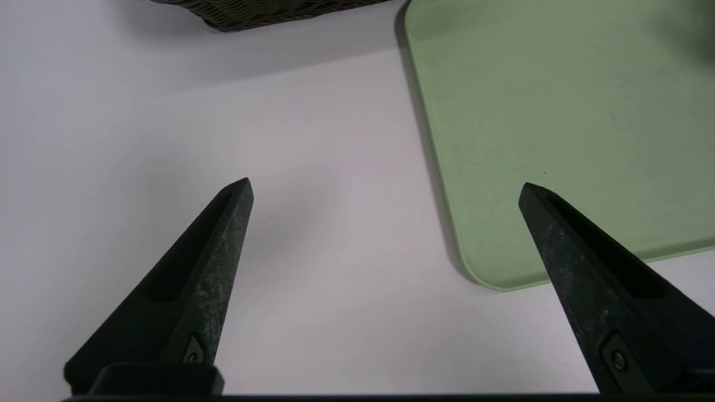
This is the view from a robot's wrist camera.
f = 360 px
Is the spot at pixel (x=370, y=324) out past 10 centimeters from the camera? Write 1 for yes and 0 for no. 1
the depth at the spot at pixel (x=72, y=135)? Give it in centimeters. Somewhere near 32.3 centimeters.
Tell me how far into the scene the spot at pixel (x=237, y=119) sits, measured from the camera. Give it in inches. 12.6 inches, roughly.
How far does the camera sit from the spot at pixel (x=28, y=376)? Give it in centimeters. The depth is 29.1 centimeters.
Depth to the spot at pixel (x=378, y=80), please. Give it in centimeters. I'd estimate 32.1 centimeters.
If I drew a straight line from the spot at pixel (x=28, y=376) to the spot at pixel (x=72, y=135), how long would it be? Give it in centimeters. Roughly 20.4 centimeters in a straight line.
